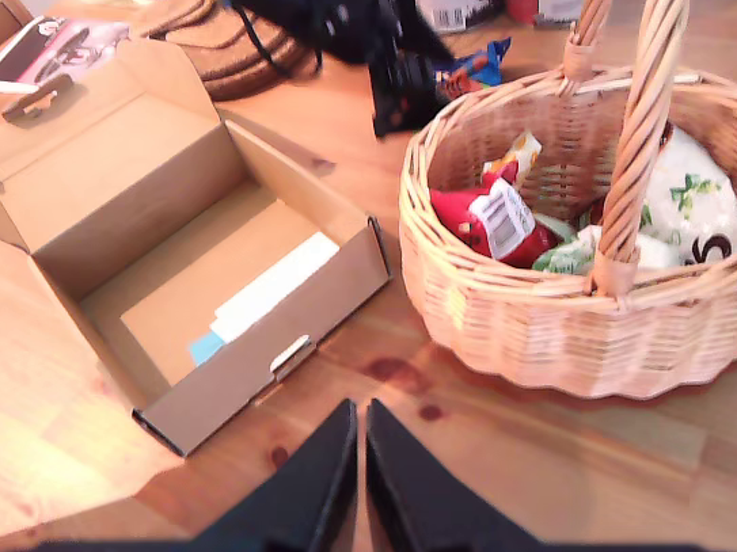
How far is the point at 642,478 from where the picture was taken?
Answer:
34.3 cm
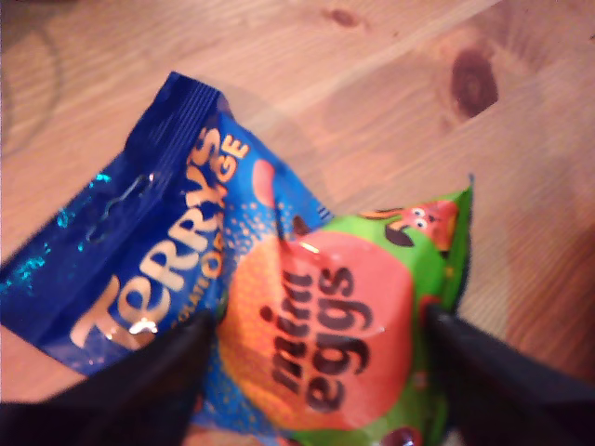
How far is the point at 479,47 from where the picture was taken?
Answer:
20.6 cm
